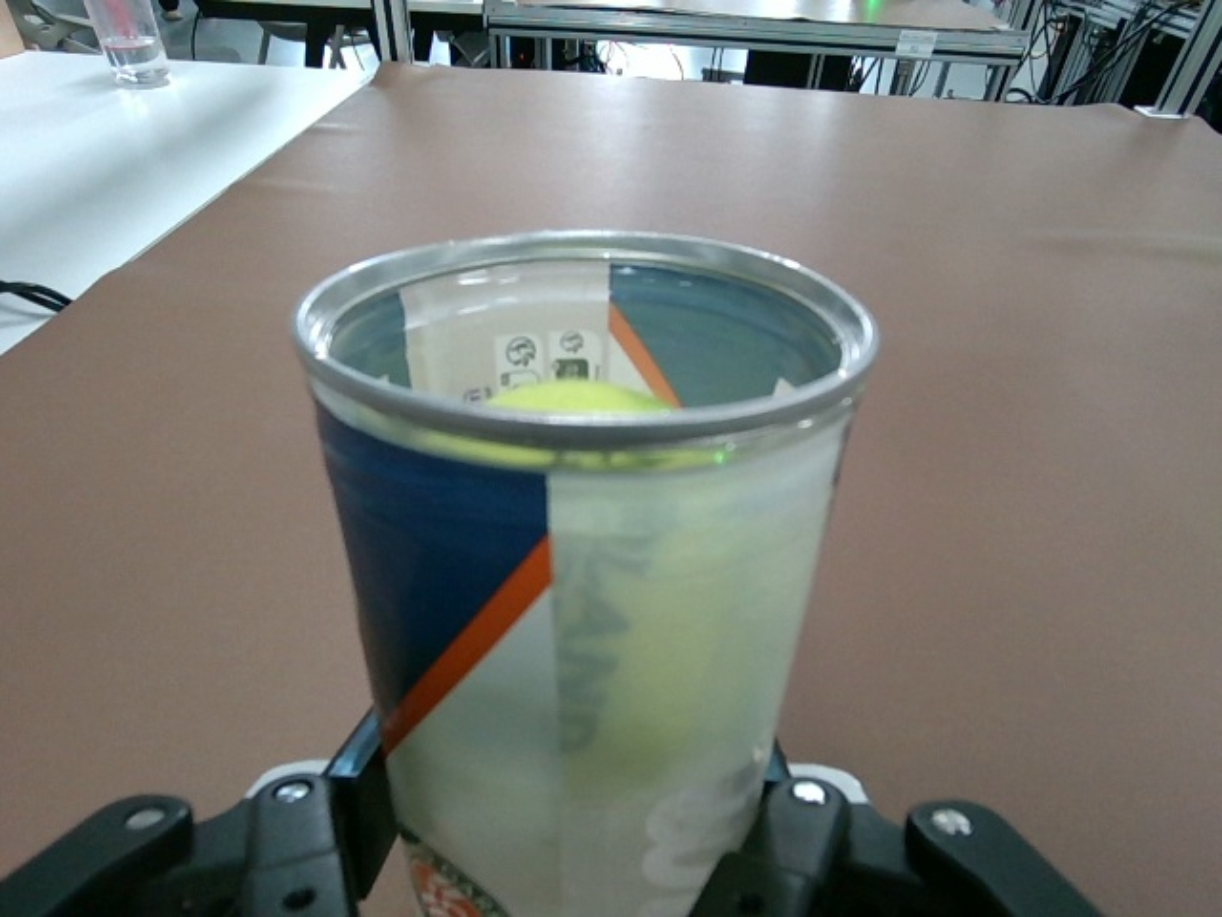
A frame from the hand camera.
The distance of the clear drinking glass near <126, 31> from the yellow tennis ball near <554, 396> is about 1268 mm.
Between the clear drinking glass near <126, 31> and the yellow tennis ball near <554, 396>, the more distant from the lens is the clear drinking glass.
